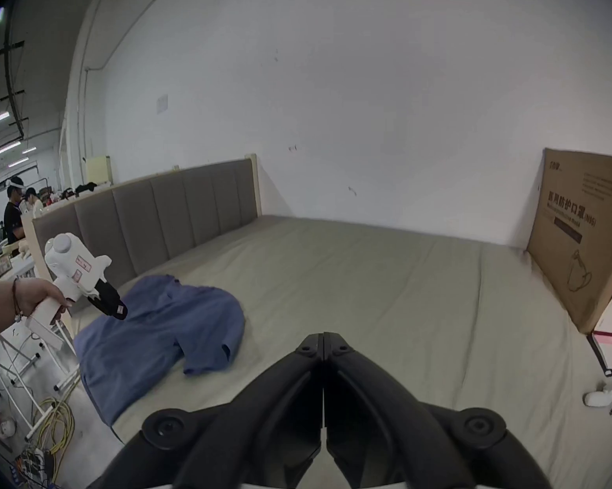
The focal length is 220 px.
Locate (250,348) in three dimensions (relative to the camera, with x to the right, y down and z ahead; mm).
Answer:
(-118, 215, 420)

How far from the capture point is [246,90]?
1112 millimetres

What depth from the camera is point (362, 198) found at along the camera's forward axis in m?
1.06

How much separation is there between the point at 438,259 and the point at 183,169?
3.594 feet

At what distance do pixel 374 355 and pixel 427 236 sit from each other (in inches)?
28.27

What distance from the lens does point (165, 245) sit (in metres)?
0.82

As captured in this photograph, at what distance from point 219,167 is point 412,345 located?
1.08 m

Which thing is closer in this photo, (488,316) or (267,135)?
(488,316)

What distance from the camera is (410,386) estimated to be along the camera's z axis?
305mm

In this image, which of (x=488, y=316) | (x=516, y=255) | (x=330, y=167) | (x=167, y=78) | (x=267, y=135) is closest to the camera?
(x=488, y=316)

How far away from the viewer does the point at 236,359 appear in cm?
39.3

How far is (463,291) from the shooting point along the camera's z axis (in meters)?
0.52

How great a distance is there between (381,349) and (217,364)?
32.4cm

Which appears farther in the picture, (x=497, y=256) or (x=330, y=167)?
(x=330, y=167)

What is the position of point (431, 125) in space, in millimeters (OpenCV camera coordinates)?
(537, -519, 774)

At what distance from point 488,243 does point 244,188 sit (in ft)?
4.24

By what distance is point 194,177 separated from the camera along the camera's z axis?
0.90 m

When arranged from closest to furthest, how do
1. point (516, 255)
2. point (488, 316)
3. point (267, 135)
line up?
point (488, 316)
point (516, 255)
point (267, 135)

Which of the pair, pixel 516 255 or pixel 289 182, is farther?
pixel 289 182

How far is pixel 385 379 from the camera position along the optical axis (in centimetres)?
6.7

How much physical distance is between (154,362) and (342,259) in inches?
24.71

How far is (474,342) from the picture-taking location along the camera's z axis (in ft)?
1.17

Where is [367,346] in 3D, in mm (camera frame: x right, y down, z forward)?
(120, 206, 404)
